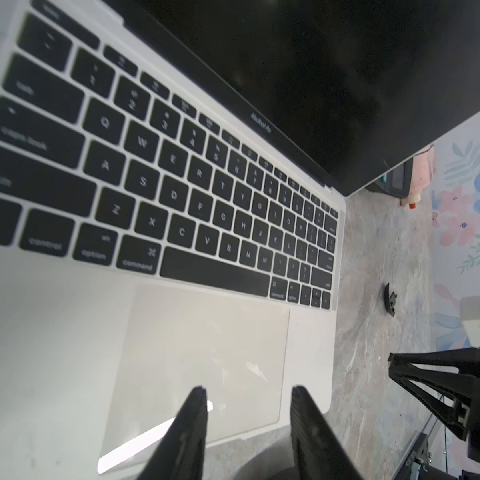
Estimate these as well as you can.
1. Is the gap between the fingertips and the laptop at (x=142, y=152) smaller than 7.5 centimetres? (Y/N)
N
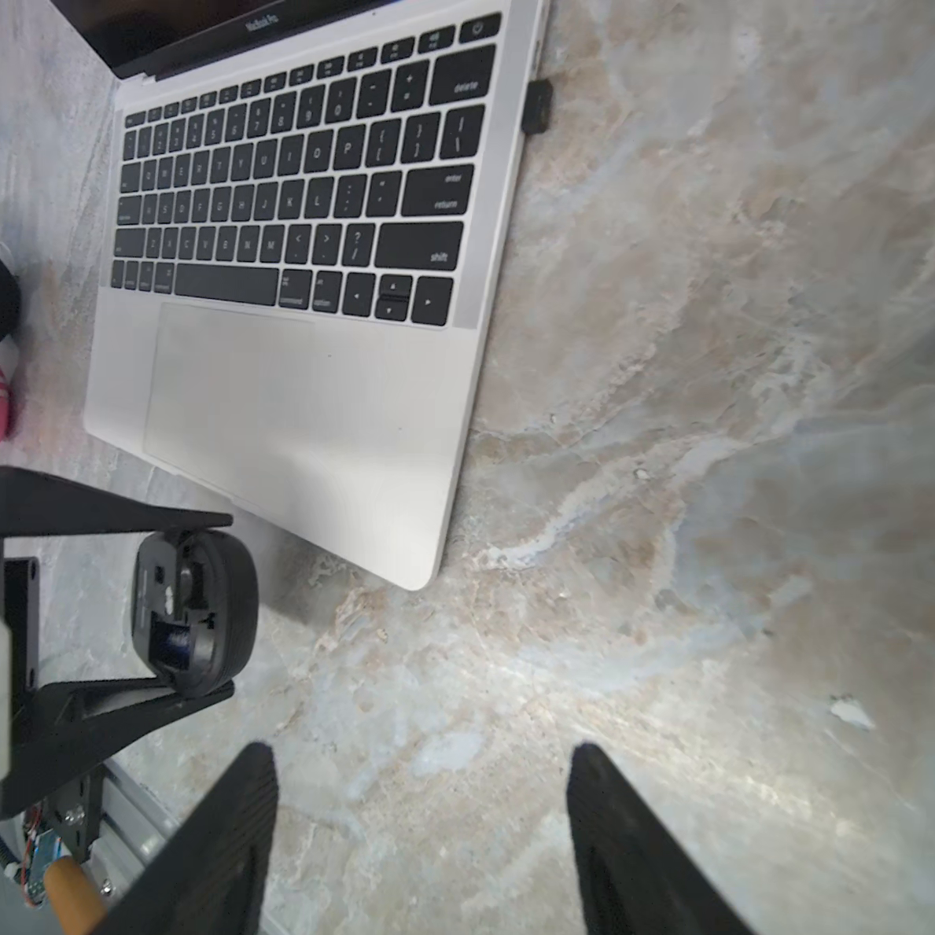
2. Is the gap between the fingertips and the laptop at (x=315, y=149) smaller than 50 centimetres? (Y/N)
Y
